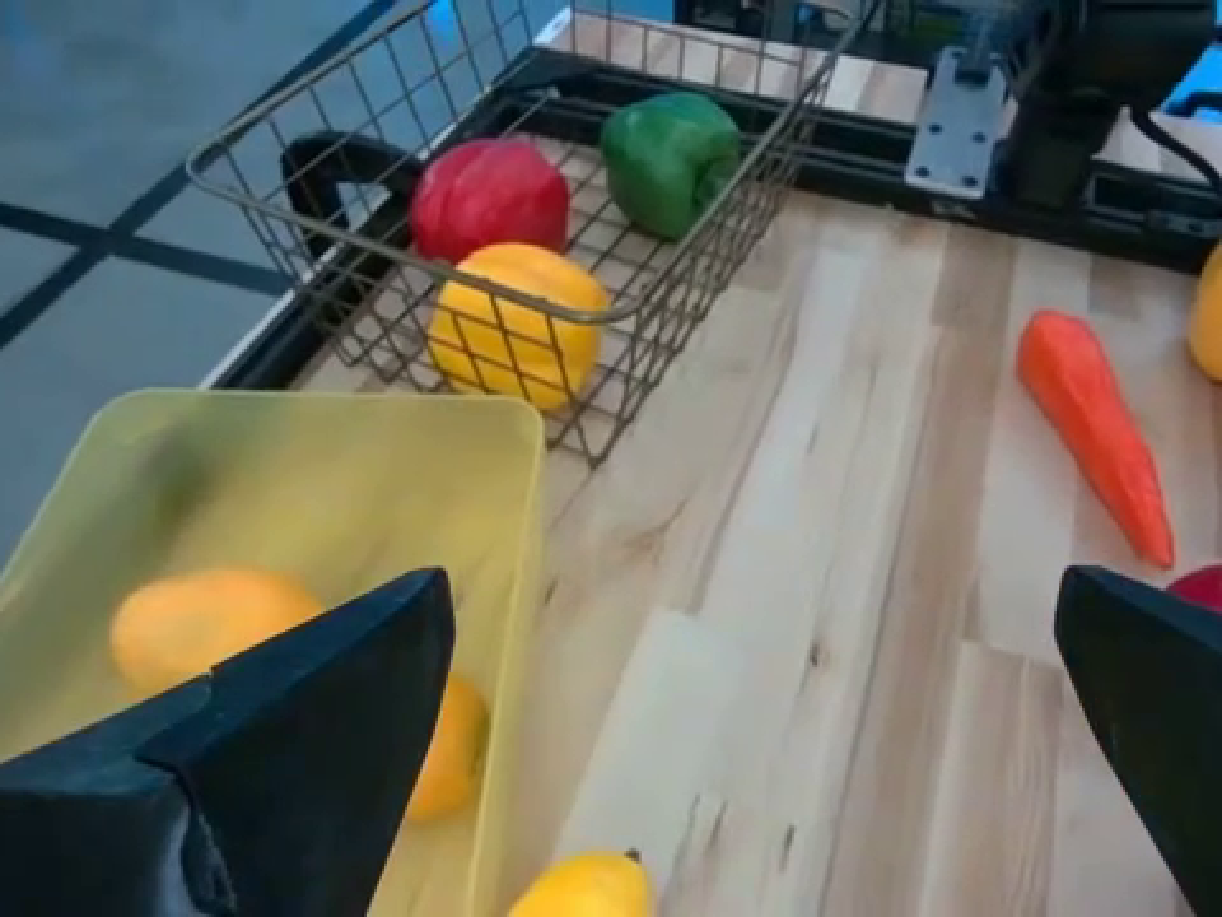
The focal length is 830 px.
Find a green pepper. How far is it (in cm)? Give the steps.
Position in the image: (668, 141)
Edge pixels: (621, 209), (708, 100)
Size in pixels = sqrt((708 - 621)^2 + (209 - 100)^2) = 139 px
Physical size: about 8.0 cm
Distance from the camera = focal length * physical size / size in pixels = 830 * 8.0 / 139 = 47.8 cm
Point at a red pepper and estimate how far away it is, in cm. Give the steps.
Position in the image: (495, 194)
Edge pixels: (411, 208), (565, 190)
Size in pixels = sqrt((565 - 411)^2 + (208 - 190)^2) = 155 px
Physical size: about 8.4 cm
Distance from the camera = focal length * physical size / size in pixels = 830 * 8.4 / 155 = 45.0 cm
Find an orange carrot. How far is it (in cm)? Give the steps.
Position in the image: (1065, 370)
Edge pixels: (1031, 317), (1170, 528)
Size in pixels = sqrt((1170 - 1031)^2 + (528 - 317)^2) = 253 px
Physical size: about 12.6 cm
Distance from the camera = focal length * physical size / size in pixels = 830 * 12.6 / 253 = 41.3 cm
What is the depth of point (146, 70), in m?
2.324
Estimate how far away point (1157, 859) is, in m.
0.303
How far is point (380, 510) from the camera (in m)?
0.390
